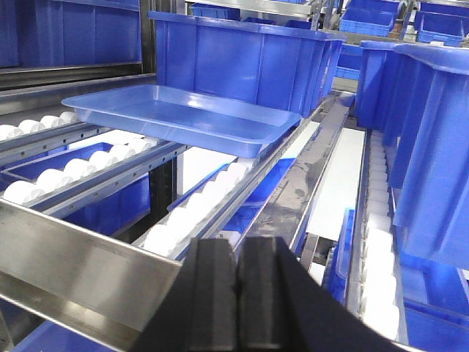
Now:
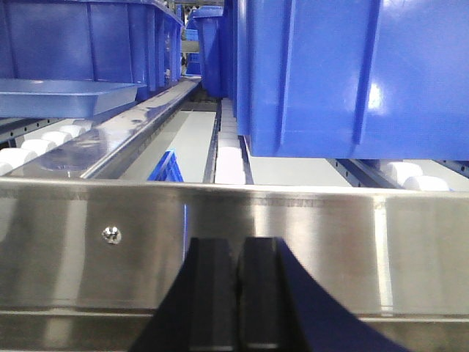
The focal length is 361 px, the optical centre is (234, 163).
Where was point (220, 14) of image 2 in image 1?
[391, 48]
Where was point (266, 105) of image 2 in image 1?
[432, 212]
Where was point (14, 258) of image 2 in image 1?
hidden
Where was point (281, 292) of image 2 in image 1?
on the gripper
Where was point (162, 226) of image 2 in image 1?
hidden
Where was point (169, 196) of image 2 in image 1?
hidden
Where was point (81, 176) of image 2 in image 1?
hidden
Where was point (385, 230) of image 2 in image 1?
out of view
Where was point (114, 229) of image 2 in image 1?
hidden
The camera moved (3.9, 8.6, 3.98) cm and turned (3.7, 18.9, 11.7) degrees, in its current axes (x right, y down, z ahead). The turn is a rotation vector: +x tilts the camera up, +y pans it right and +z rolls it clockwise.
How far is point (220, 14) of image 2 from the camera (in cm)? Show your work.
Match in image 1: (391, 48)
Lens distortion: small
With the camera's turn undone = (391, 48) rotated by (-3.7, -18.9, -11.7) degrees = (241, 65)
Shift in y = 65 − 14 = 51 px
Pixels from centre = 65 − 163 = -98 px
Depth = (focal length × move down − pixels from centre × move ahead) / shift = (361 × 8.6 − (-98) × 3.98) / 51 = (3104.6 − (-390.04)) / 51 = 3494.64 / 51 = 68.5 cm
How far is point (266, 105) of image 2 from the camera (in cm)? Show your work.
Match in image 1: (432, 212)
Lens distortion: small
With the camera's turn undone = (432, 212) rotated by (-3.7, -18.9, -11.7) degrees = (305, 203)
Shift in y = 203 − 105 = 98 px
Pixels from centre = 203 − 163 = 40 px
Depth = (focal length × move down − pixels from centre × move ahead) / shift = (361 × 8.6 − 40 × 3.98) / 98 = (3104.6 − 159.2) / 98 = 2945.4 / 98 = 30.1 cm
